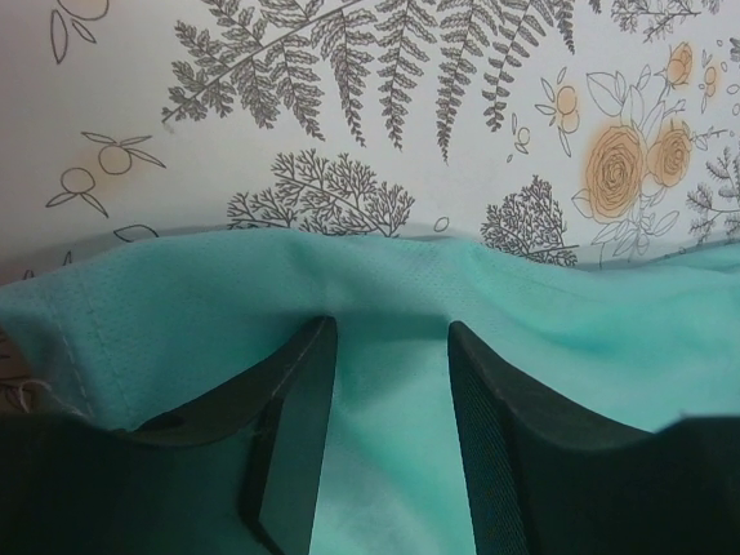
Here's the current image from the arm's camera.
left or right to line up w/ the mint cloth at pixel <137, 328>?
Left.
